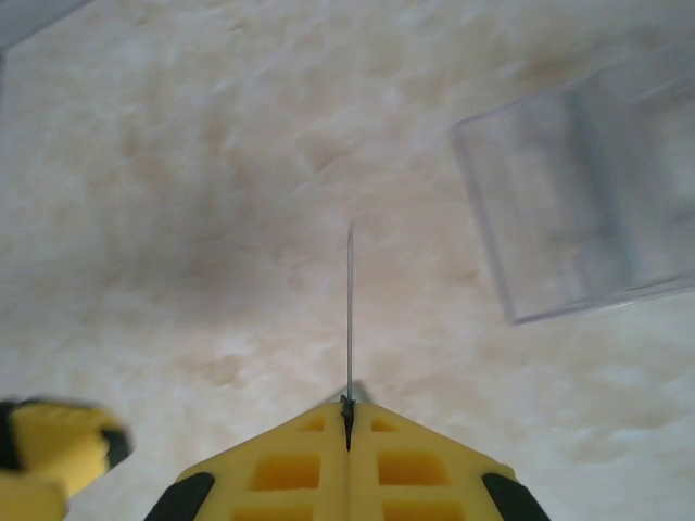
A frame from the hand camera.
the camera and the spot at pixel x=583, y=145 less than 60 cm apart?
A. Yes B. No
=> A
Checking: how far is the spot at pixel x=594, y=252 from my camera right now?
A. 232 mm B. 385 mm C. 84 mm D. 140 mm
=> A
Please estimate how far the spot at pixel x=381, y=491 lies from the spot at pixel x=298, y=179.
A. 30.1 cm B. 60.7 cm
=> A
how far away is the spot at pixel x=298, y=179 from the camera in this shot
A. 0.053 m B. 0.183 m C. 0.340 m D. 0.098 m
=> C
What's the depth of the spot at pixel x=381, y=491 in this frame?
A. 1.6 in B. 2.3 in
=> B
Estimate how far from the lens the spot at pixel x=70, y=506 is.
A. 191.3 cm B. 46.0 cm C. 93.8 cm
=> B
